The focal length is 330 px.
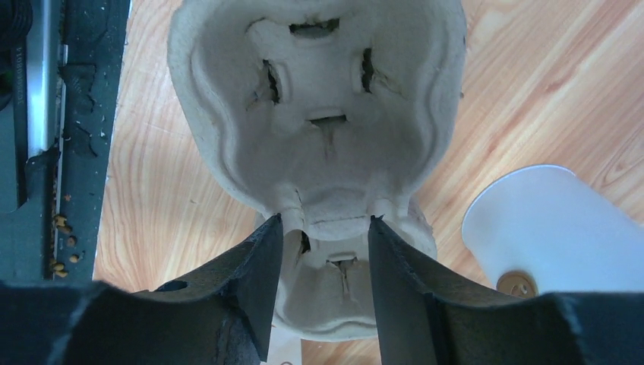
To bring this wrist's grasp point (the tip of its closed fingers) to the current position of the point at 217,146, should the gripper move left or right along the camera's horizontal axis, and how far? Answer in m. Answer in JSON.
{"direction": "left", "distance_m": 0.042}

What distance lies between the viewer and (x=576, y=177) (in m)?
0.261

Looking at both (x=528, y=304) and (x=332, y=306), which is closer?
(x=528, y=304)

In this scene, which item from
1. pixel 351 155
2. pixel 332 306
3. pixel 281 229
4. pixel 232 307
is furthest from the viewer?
pixel 332 306

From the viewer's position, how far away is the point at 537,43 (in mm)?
204

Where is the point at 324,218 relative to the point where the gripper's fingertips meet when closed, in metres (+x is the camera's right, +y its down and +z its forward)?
(0.000, -0.002, 0.004)

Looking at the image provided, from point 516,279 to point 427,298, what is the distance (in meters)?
0.193

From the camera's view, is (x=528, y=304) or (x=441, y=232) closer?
(x=528, y=304)

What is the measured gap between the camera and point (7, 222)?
0.767 ft

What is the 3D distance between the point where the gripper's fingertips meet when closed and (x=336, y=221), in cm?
0.7

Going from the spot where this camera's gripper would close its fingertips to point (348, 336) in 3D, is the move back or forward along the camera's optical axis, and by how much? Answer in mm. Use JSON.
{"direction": "forward", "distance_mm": 65}

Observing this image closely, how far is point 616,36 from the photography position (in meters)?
0.208

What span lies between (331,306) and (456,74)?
6.38 inches

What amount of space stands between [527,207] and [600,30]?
121mm

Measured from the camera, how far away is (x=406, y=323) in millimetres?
77

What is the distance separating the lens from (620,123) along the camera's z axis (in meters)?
0.246

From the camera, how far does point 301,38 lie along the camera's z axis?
0.468ft

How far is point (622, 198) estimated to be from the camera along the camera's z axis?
0.961ft

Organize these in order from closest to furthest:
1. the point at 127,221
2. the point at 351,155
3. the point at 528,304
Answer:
the point at 528,304 → the point at 351,155 → the point at 127,221

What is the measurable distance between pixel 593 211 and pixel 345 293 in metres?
0.176

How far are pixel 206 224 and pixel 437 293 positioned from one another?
8.72 inches

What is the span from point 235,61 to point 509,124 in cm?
19.8

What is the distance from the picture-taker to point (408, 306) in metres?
0.077

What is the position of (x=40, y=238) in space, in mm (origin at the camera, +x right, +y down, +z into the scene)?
(-218, 40, 246)

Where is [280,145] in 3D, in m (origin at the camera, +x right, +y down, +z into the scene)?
(-0.023, -0.020, 0.163)

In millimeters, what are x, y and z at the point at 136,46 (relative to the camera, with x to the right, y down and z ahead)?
(-106, -77, 180)

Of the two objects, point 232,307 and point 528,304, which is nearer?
point 528,304
